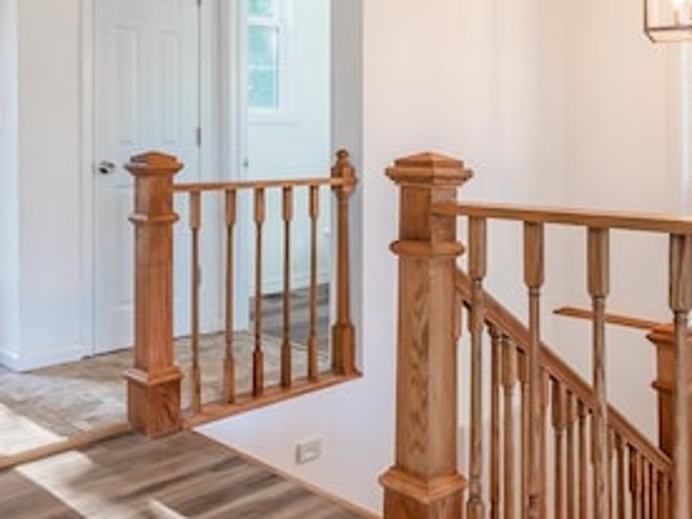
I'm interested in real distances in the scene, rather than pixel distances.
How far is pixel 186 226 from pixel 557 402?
2053mm

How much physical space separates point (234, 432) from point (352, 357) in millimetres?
694

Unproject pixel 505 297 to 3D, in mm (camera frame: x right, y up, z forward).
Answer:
(879, -190, 4499)

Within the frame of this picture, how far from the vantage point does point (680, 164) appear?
4418mm

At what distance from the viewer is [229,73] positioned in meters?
4.10

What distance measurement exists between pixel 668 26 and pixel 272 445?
240cm

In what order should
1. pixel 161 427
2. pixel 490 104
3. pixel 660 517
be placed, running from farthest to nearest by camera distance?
pixel 490 104, pixel 660 517, pixel 161 427

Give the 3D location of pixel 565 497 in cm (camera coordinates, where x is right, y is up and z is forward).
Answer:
(81, -86, 311)

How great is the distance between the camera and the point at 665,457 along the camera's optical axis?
3392mm

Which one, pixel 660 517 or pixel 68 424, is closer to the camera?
pixel 68 424

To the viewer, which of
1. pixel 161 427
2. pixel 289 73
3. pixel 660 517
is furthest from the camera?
pixel 289 73

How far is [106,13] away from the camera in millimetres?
3642

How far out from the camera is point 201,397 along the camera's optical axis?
3205 mm

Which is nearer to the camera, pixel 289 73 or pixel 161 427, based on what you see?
pixel 161 427

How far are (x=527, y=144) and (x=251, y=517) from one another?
298 cm

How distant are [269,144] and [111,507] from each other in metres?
3.33

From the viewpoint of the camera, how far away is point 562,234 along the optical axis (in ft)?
16.1

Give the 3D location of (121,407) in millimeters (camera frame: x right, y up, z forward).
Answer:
(-869, -557, 3095)

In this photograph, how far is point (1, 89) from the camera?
11.5 feet

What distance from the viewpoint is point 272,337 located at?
4458 mm

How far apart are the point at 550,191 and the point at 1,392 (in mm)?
3230

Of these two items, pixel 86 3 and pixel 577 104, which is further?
pixel 577 104

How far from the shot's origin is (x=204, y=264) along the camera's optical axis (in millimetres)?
4161
